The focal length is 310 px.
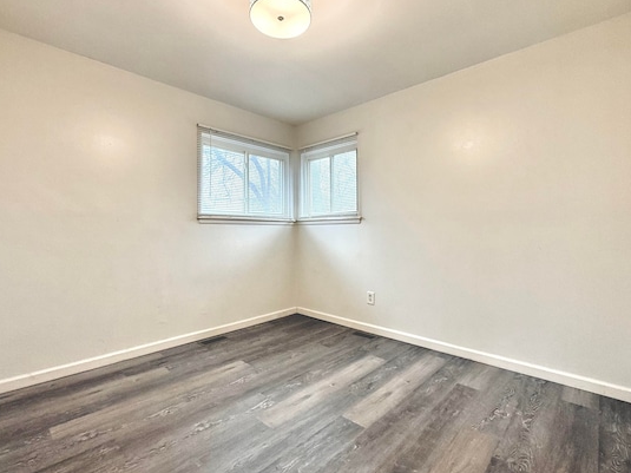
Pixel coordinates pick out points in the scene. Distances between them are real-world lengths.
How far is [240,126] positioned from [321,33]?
1526mm

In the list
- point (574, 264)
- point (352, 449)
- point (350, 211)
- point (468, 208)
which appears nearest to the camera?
point (352, 449)

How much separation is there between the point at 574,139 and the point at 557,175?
24 cm

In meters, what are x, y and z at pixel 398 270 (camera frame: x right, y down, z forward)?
(0.78, 0.33, 2.95)

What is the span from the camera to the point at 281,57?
2357mm

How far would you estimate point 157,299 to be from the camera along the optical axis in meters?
2.69

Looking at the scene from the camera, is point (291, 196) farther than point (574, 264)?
Yes

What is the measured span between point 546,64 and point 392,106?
1.19 meters

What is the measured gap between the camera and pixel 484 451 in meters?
1.46

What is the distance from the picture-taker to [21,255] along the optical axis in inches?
80.5

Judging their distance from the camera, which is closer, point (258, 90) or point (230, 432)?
point (230, 432)

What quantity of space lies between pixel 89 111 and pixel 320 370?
263cm

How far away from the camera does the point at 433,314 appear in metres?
2.73

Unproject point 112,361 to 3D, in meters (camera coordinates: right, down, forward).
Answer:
(-1.61, 0.99, 2.40)

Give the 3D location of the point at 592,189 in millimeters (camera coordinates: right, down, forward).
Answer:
(1770, -300, 2010)

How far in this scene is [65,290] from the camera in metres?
2.21

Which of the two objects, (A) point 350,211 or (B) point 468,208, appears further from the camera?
(A) point 350,211

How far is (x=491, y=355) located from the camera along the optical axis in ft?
7.91

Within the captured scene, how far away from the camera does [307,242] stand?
3.79m

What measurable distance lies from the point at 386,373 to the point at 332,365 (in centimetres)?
41

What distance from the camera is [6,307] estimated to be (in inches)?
78.2

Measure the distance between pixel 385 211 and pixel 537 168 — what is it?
1.24 metres

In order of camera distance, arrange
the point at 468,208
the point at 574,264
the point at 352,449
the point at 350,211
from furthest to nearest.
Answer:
the point at 350,211
the point at 468,208
the point at 574,264
the point at 352,449
